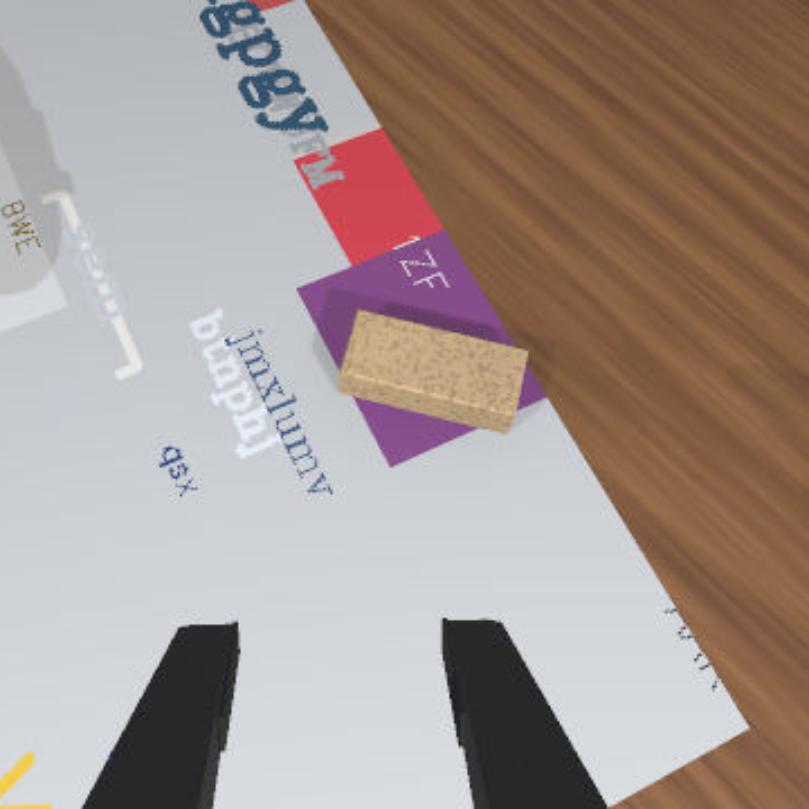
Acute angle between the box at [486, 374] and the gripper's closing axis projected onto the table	15 degrees
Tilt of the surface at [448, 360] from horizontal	0 degrees
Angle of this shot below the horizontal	66 degrees
